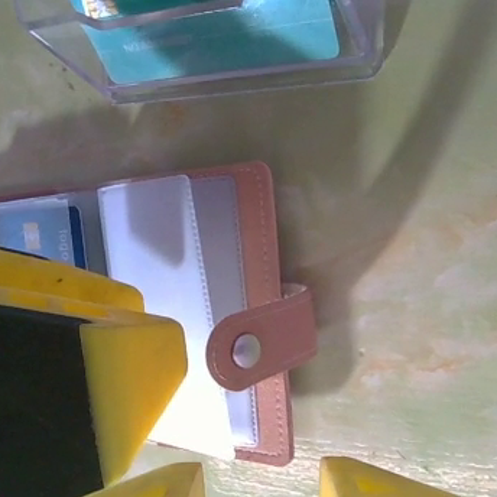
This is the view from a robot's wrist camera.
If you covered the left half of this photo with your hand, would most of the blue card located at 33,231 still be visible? no
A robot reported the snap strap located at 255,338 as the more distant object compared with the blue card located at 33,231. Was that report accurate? no
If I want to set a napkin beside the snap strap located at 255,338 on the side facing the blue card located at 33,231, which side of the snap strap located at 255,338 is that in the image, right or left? left
